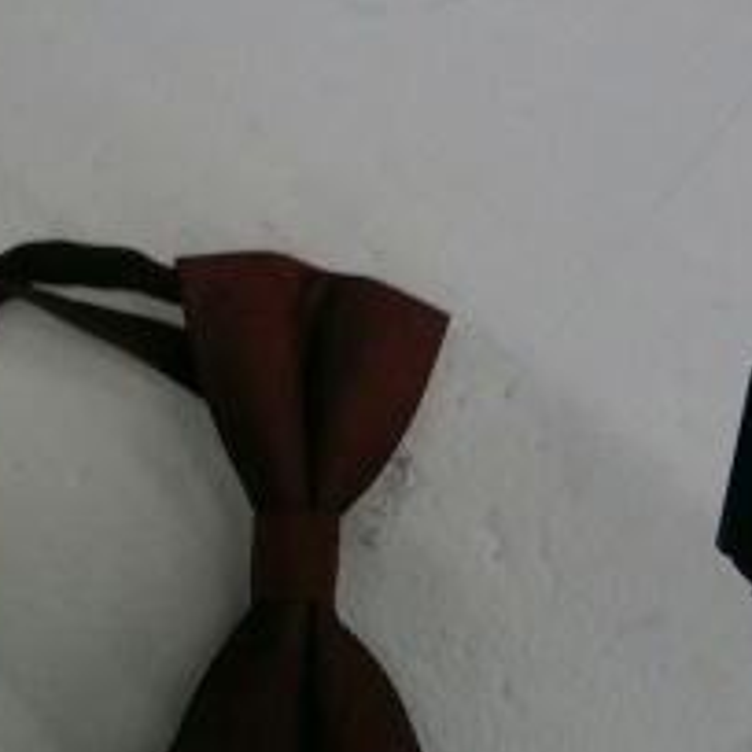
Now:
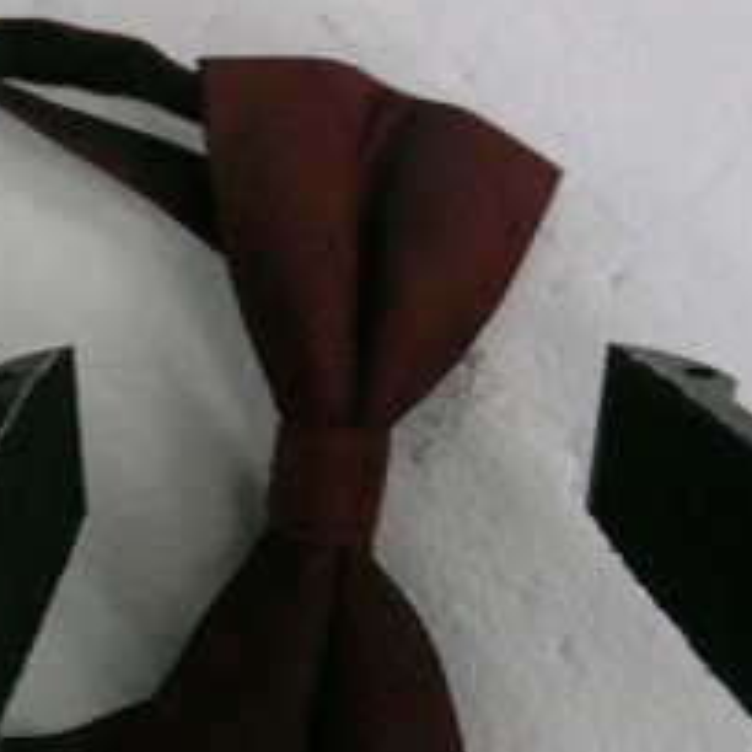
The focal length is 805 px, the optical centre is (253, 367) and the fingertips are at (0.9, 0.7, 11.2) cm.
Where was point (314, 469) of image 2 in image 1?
[281, 543]
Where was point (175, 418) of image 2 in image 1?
[173, 526]
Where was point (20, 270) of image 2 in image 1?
[47, 424]
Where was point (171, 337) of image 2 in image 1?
[167, 465]
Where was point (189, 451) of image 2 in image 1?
[187, 553]
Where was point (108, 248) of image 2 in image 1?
[114, 402]
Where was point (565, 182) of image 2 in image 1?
[454, 323]
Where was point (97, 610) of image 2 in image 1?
[124, 691]
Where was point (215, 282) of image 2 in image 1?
[199, 419]
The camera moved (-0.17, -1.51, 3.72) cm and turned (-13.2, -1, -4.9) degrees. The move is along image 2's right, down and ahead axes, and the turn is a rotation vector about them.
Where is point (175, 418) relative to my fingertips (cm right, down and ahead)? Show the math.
In image 1: (173, 526)
Lens distortion: small
Corrected for the turn = (173, 526) rotated by (13.2, 1, 4.9) degrees = (183, 332)
Parallax in y = 332 − 418 = -86 px
Pixels from centre = 332 − 367 = -35 px
Depth = (focal length × move down − pixels from centre × move ahead) / parallax = (805 × (-1.51) − (-35) × 3.72) / (-86) = (-1215.55 − (-130.2)) / (-86) = -1085.35 / (-86) = 12.6 cm
Right of the camera = (x − centre x) × depth / focal length = (175 − 253) × 12.6 / 805 = -1.2 cm
Down from the camera = (y − centre y) × depth / focal length = (418 − 367) × 12.6 / 805 = 0.8 cm
From the fingertips = (right, down, depth) − fingertips = (-1.2, 0.8, 12.6) − (0.9, 0.7, 11.2) = (-2.1, 0.1, 1.4) cm
Between the fingers? maybe
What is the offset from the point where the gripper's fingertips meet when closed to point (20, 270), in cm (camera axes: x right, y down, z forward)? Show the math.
In image 1: (47, 424)
Lens distortion: small
Corrected for the turn = (47, 424) rotated by (13.2, 1, 4.9) degrees = (63, 220)
Parallax in y = 220 − 270 = -50 px
Pixels from centre = 220 − 367 = -147 px
Depth = (focal length × move down − pixels from centre × move ahead) / parallax = (805 × (-1.51) − (-147) × 3.72) / (-50) = (-1215.55 − (-546.84)) / (-50) = -668.71 / (-50) = 13.4 cm
Right of the camera = (x − centre x) × depth / focal length = (20 − 253) × 13.4 / 805 = -3.9 cm
Down from the camera = (y − centre y) × depth / focal length = (270 − 367) × 13.4 / 805 = -1.6 cm
From the fingertips = (right, down, depth) − fingertips = (-3.9, -1.6, 13.4) − (0.9, 0.7, 11.2) = (-4.8, -2.3, 2.2) cm
Between the fingers? no
